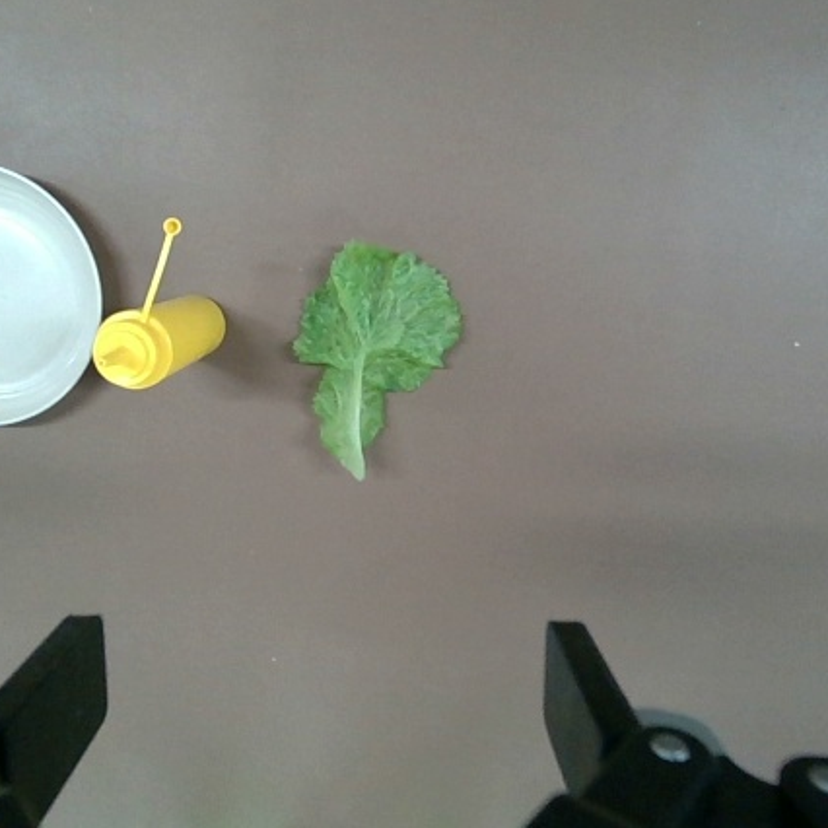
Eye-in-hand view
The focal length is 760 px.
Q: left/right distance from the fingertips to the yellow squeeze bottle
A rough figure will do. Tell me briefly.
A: Should be 5 inches to the left.
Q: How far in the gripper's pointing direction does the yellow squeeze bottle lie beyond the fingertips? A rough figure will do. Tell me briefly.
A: Still 11 inches.
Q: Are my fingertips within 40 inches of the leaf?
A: yes
